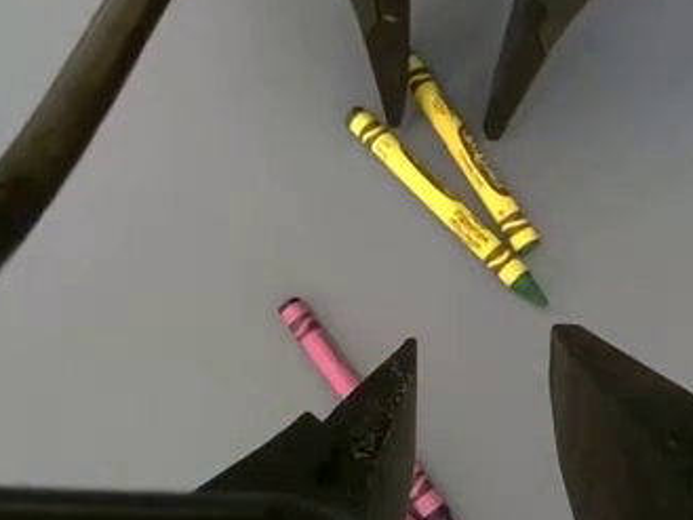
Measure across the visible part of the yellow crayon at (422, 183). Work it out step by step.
Actual size ≈ 9.1 cm
Opposite edges: (351, 113), (545, 304)
Size in the image = √((545 − 351)² + (304 − 113)²) = 272 px
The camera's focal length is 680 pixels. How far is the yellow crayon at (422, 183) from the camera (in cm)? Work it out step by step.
Depth = focal length × actual size ÷ size in the image = 680 × 9.1 ÷ 272 = 22.8 cm
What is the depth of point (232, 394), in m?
0.223
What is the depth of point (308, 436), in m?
0.069
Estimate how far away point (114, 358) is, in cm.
23.1
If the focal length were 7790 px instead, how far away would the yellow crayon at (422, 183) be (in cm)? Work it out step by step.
Depth = focal length × actual size ÷ size in the image = 7790 × 9.1 ÷ 272 = 260.6 cm
